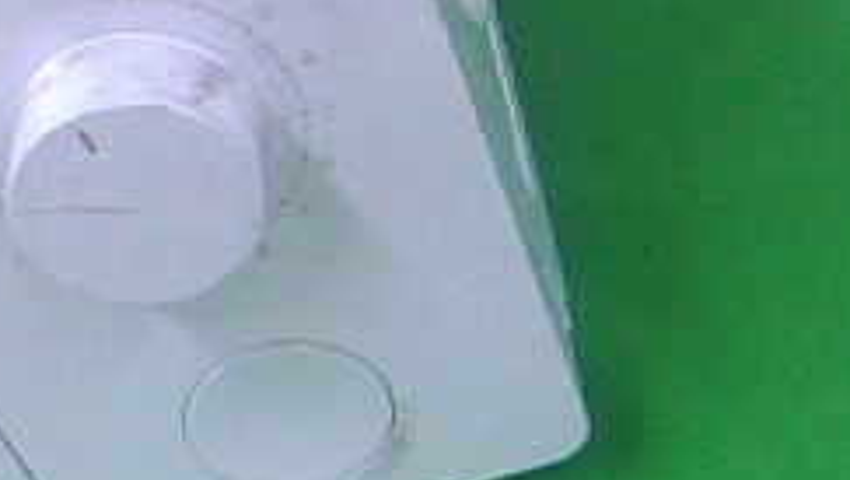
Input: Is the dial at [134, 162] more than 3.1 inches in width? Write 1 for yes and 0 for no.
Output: 0
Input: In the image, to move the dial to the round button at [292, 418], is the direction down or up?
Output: down
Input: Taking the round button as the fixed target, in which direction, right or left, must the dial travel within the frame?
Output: right
